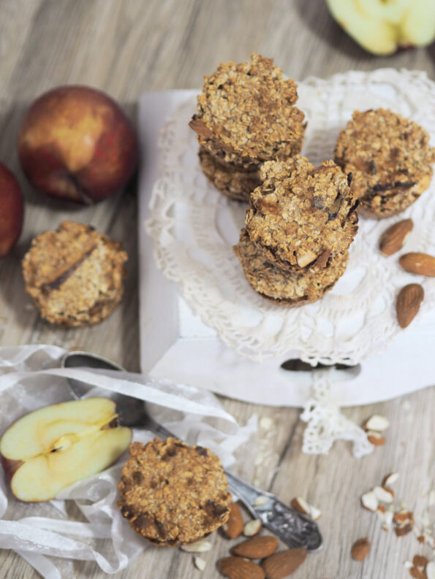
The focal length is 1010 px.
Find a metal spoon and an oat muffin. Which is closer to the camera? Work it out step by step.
Metal spoon: at (241, 489), depth ≈ 56.8 cm
Oat muffin: at (286, 280), depth ≈ 50.4 cm
Depths: 50.4 < 56.8
Closer to the camera: oat muffin
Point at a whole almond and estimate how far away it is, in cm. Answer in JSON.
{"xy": [256, 547], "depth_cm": 56.0}
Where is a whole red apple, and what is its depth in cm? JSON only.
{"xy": [77, 144], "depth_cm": 57.3}
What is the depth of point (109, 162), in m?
0.586
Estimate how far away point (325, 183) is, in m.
0.478
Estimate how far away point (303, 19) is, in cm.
66.1
